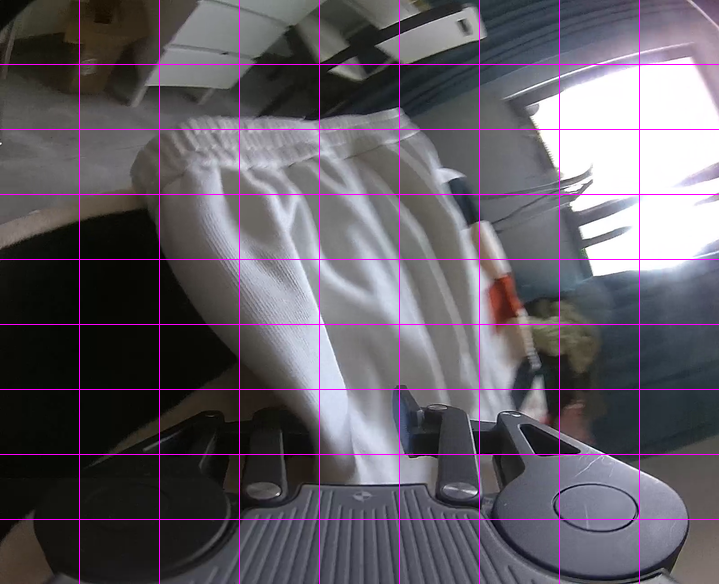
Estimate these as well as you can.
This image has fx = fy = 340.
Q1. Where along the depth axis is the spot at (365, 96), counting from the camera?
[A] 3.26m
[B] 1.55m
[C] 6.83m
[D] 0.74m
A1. B

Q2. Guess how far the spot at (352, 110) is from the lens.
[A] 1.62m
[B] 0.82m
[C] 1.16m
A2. A

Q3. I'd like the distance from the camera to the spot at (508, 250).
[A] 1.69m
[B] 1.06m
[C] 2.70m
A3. A

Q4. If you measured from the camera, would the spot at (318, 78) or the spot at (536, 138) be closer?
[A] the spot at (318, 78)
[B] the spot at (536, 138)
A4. A

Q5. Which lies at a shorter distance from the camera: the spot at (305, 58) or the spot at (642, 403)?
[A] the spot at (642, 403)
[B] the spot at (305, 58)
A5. B

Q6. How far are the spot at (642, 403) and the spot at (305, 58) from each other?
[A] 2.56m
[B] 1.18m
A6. A

